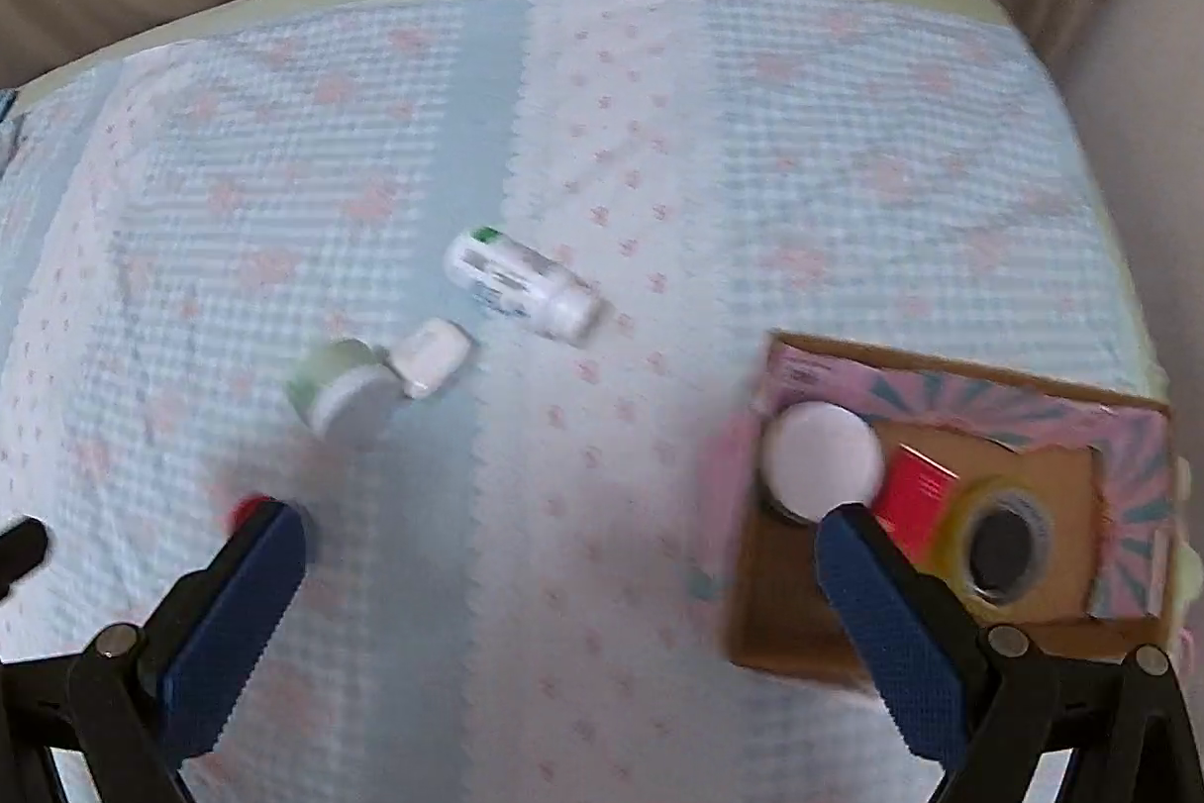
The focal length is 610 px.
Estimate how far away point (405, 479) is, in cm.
38.9
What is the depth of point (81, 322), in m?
0.461
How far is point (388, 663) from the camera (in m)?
0.340
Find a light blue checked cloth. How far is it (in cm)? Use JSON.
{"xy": [485, 735], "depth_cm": 31.6}
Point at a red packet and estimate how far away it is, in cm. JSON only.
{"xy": [914, 493], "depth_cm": 30.6}
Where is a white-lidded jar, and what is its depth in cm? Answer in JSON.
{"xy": [507, 274], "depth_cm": 39.8}
